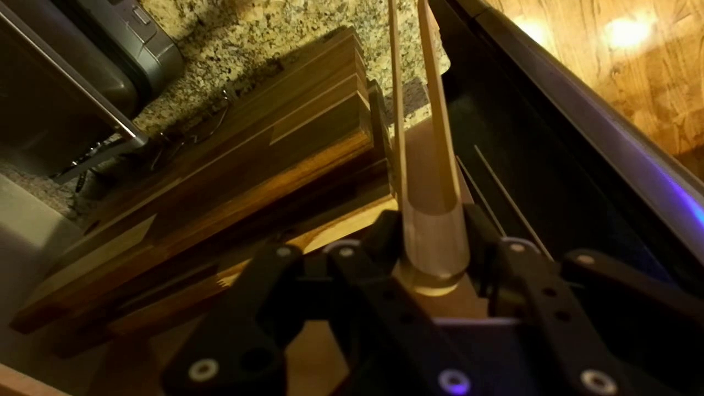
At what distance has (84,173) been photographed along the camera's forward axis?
0.737 meters

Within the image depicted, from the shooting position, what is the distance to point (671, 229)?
1.059 feet

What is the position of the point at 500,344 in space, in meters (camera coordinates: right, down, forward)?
(0.032, 0.033, 0.090)

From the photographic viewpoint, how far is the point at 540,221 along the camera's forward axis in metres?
0.405

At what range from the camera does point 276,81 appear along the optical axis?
61.3 centimetres

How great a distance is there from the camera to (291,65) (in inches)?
25.07

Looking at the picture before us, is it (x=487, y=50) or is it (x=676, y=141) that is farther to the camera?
(x=676, y=141)

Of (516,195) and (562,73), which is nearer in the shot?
(516,195)

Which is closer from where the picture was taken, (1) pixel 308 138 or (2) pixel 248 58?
(1) pixel 308 138

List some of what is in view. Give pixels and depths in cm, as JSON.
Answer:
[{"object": "magnet", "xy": [436, 244], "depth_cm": 15.2}]

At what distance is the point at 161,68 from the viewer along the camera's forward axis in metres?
0.601

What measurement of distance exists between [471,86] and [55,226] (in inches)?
29.15

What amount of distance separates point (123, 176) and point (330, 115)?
530 millimetres

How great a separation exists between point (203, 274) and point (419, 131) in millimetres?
342

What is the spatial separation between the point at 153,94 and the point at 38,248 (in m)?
0.316

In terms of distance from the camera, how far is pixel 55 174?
64.0 centimetres

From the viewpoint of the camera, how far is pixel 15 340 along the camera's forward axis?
53.5 cm

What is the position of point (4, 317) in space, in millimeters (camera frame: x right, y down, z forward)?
(-474, 160, 546)
